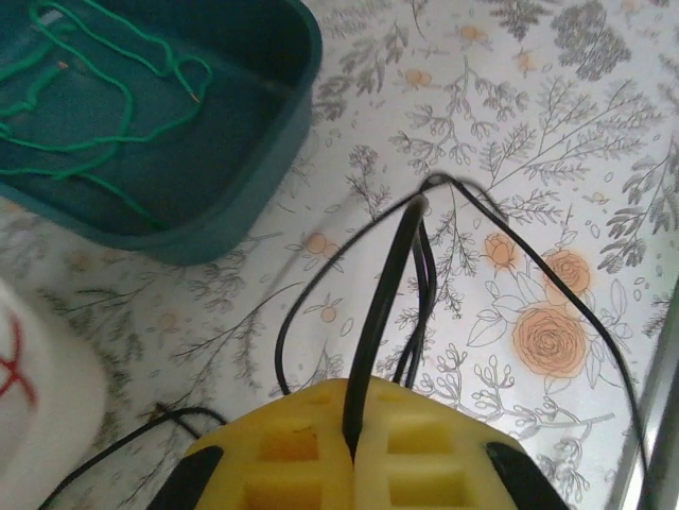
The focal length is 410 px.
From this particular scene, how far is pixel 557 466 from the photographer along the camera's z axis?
20.2 centimetres

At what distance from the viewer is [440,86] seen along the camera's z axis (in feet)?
0.921

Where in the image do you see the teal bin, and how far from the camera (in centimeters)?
(266, 139), 19.0 centimeters

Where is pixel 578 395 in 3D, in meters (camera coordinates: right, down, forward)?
(0.123, 0.073, 0.213)

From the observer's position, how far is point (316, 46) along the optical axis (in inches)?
8.21

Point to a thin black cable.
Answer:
[382,288]

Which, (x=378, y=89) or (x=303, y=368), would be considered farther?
(x=378, y=89)

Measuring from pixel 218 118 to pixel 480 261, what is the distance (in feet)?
0.617

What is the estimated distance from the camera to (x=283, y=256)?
24.0cm

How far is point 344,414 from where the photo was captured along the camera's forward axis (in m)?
0.072

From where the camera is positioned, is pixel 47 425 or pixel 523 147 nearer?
pixel 47 425

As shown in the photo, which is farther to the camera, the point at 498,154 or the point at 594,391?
the point at 498,154

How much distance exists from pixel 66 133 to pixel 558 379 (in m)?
0.330

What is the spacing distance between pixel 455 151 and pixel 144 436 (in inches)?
9.46

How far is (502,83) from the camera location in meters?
0.281

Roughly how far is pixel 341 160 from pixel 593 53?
0.652 feet

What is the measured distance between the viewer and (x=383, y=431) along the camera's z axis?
2.75 inches

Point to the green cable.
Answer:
[131,107]

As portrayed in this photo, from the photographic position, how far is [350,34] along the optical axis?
0.297 m

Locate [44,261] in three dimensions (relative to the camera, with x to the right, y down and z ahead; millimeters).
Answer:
(-175, 4, 240)
